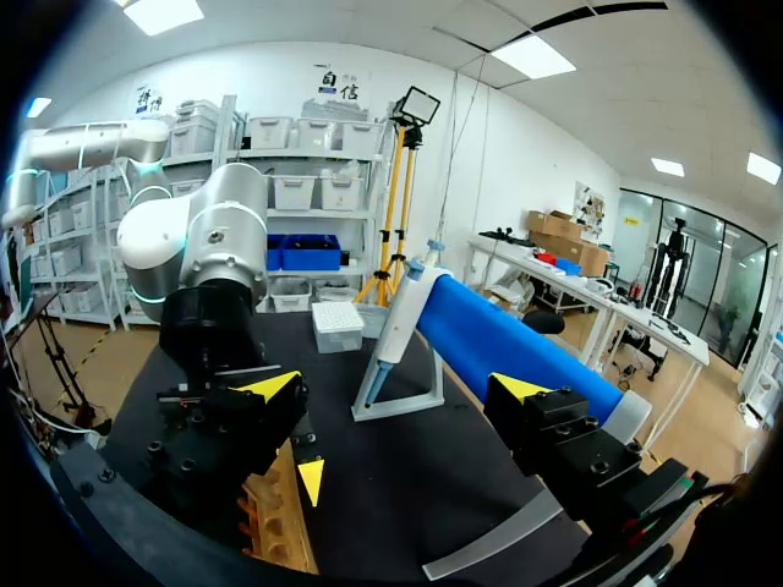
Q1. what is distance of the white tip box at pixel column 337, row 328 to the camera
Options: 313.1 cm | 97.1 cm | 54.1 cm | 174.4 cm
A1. 54.1 cm

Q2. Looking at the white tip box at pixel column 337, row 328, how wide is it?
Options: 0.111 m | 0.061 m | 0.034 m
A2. 0.111 m

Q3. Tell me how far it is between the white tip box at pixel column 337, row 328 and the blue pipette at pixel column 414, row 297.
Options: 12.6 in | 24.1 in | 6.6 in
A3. 12.6 in

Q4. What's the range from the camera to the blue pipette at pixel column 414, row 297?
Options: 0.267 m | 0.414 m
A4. 0.267 m

